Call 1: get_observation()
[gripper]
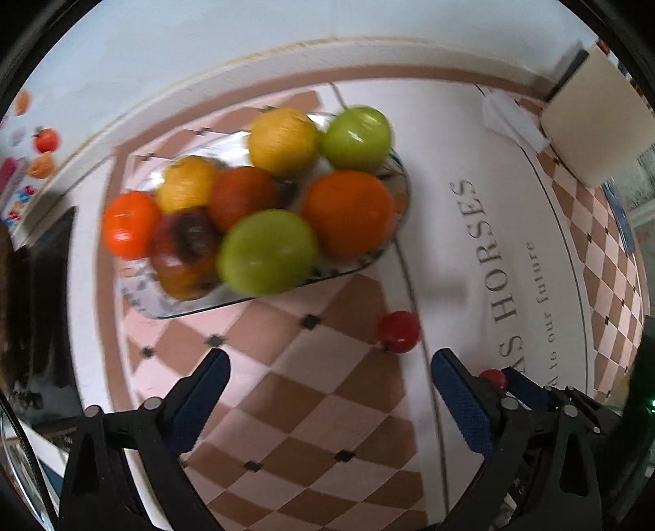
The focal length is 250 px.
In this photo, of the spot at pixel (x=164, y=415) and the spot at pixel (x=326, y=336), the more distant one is the spot at pixel (x=326, y=336).
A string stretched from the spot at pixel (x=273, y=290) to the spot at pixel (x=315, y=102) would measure 23 centimeters.
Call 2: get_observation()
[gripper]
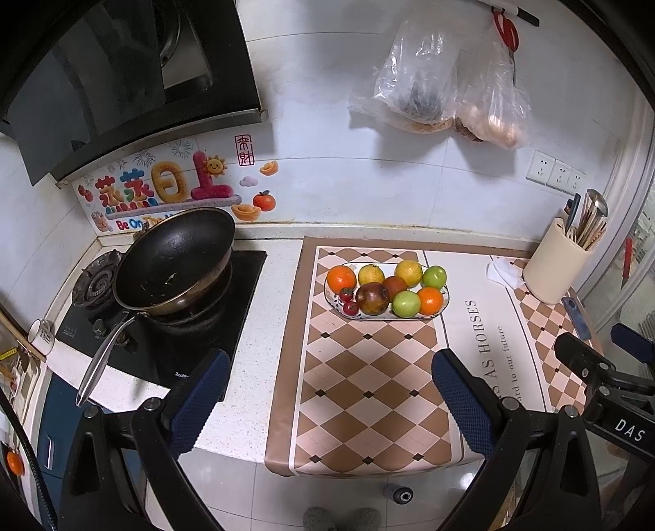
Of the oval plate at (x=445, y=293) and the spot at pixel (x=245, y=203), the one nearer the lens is the oval plate at (x=445, y=293).
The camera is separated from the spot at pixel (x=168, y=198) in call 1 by 16 centimeters.
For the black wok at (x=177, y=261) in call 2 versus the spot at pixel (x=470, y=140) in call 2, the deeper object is the black wok at (x=177, y=261) in call 2.
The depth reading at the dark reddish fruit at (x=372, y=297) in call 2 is 47 centimeters.
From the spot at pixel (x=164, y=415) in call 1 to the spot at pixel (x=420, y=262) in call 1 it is 20 centimeters.
